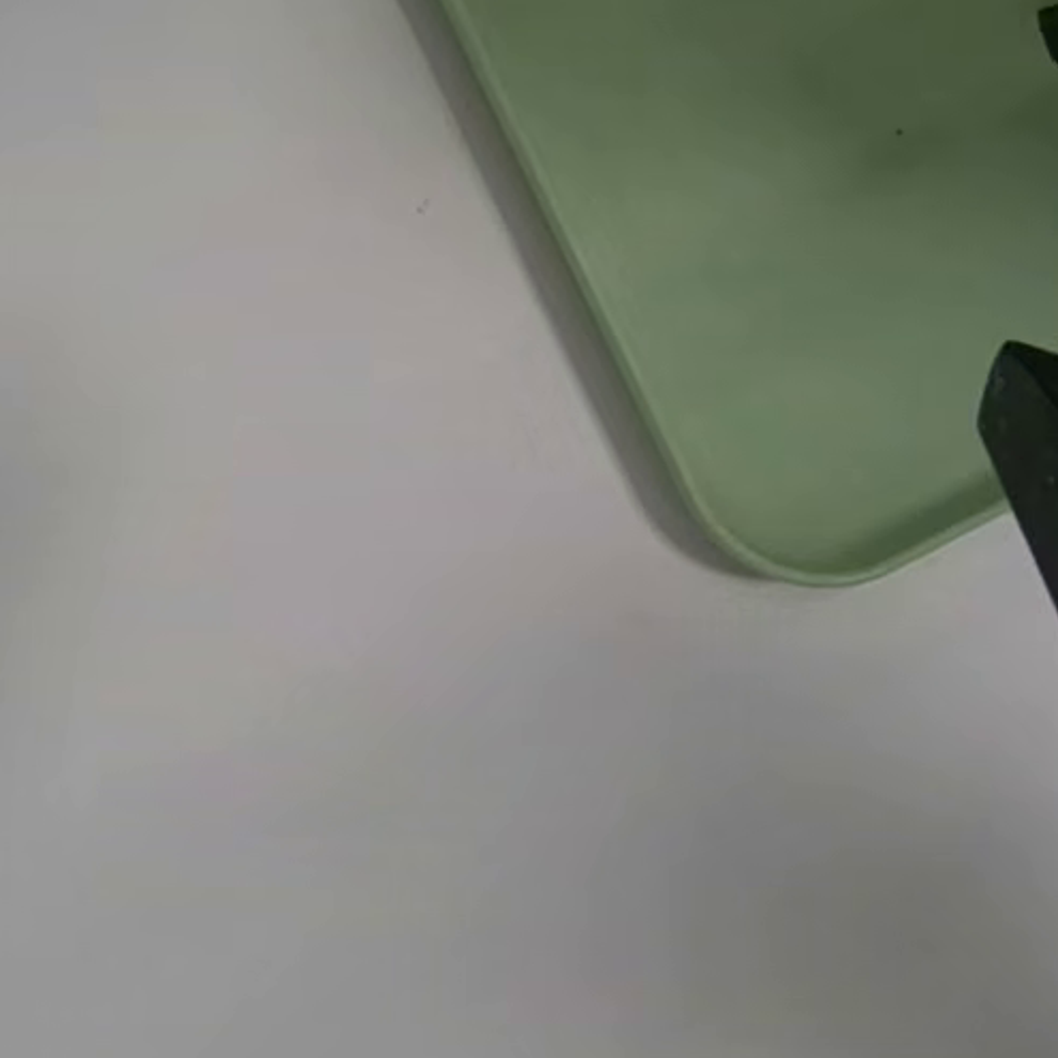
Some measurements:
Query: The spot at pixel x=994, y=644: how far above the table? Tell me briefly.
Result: Its height is 0cm.
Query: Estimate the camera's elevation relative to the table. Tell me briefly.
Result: The camera is at 30cm.
